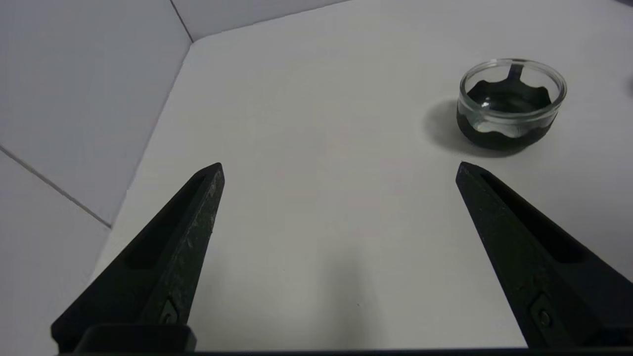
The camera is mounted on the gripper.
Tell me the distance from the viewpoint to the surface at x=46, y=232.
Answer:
10.3 inches
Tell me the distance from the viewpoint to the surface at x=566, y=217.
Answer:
9.0 inches
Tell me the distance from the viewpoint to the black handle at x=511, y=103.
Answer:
11.2 inches
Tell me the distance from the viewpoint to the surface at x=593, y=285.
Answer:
2.7 inches
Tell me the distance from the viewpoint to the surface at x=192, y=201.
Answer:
3.8 inches
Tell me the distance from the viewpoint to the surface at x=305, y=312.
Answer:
9.0 inches
